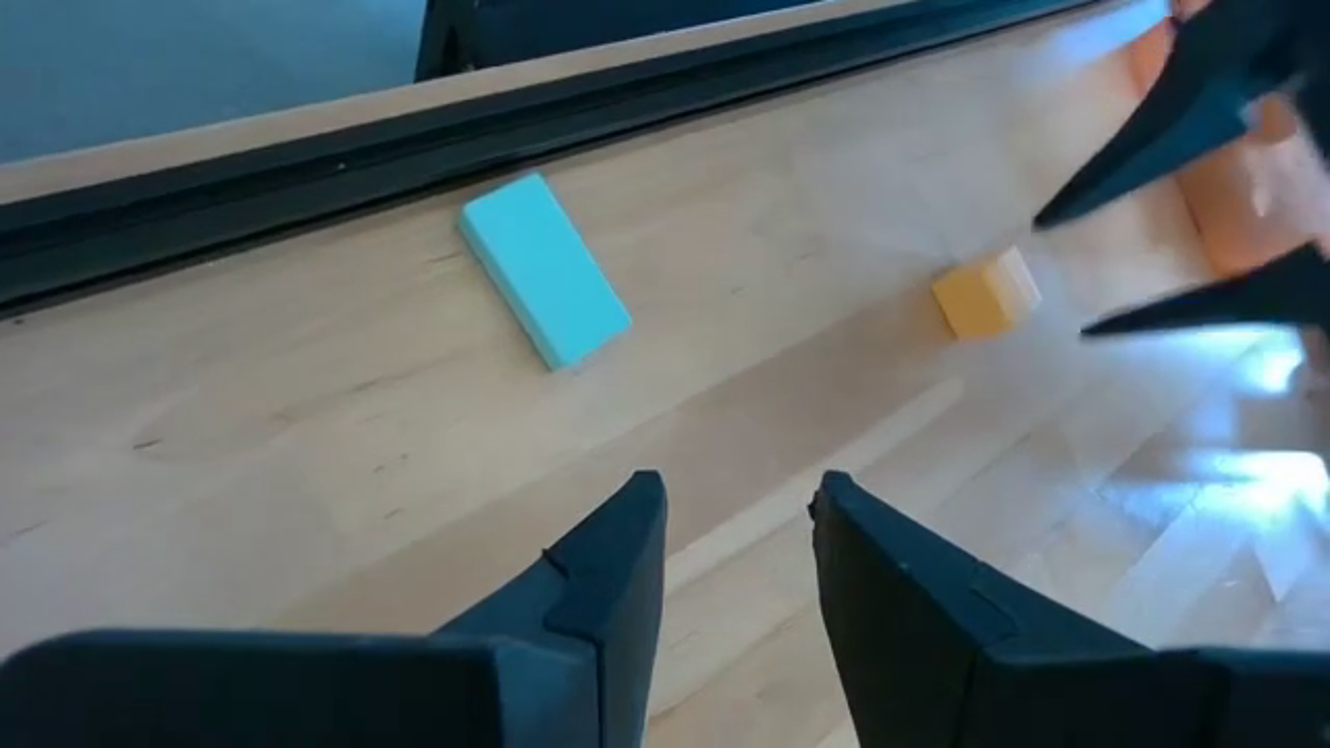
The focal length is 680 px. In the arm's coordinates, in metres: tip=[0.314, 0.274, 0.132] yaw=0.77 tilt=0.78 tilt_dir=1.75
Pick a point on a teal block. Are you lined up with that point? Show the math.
Teal block: at (520, 229)
Going straight down, the gripper lands at: (513, 536)
Offset right in the image ≈ -0.011 m
Offset up in the image ≈ 0.097 m
Image right, in the arm's axes = (cos(yaw), sin(yaw)) = (cos(0.77), sin(0.77)) = (0.718, 0.696)
Image up, in the arm's axes = (-sin(yaw), cos(yaw)) = (-0.696, 0.718)
Move = offset right * image right + offset up * image up = -0.011 * (0.718, 0.696) + 0.097 * (-0.696, 0.718) = (-0.075, 0.062) m
Goal = tip + move = (0.314, 0.274) + (-0.075, 0.062) = (0.239, 0.336) m
Distance to move = sqrt((-0.075)^2 + 0.062^2) = 0.097 m
Lined up (within 0.02 m)? 0.097 >= 0.02, so no
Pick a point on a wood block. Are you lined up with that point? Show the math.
Wood block: at (986, 291)
Going straight down, the gripper lands at: (513, 536)
Offset right in the image ≈ 0.210 m
Offset up in the image ≈ 0.116 m
Image right, in the arm's axes = (cos(yaw), sin(yaw)) = (cos(0.77), sin(0.77)) = (0.718, 0.696)
Image up, in the arm's axes = (-sin(yaw), cos(yaw)) = (-0.696, 0.718)
Move = offset right * image right + offset up * image up = 0.210 * (0.718, 0.696) + 0.116 * (-0.696, 0.718) = (0.070, 0.229) m
Goal = tip + move = (0.314, 0.274) + (0.070, 0.229) = (0.384, 0.503) m
Distance to move = sqrt(0.070^2 + 0.229^2) = 0.239 m
Lined up (within 0.02 m)? 0.239 >= 0.02, so no
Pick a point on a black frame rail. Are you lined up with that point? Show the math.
Black frame rail: at (109, 231)
Going straight down, the gripper lands at: (513, 536)
Offset right in the image ≈ -0.115 m
Offset up in the image ≈ 0.072 m
Image right, in the arm's axes = (cos(yaw), sin(yaw)) = (cos(0.77), sin(0.77)) = (0.718, 0.696)
Image up, in the arm's axes = (-sin(yaw), cos(yaw)) = (-0.696, 0.718)
Move = offset right * image right + offset up * image up = -0.115 * (0.718, 0.696) + 0.072 * (-0.696, 0.718) = (-0.133, -0.028) m
Goal = tip + move = (0.314, 0.274) + (-0.133, -0.028) = (0.181, 0.246) m
Distance to move = sqrt((-0.133)^2 + (-0.028)^2) = 0.136 m
Lined up (within 0.02 m)? 0.136 >= 0.02, so no
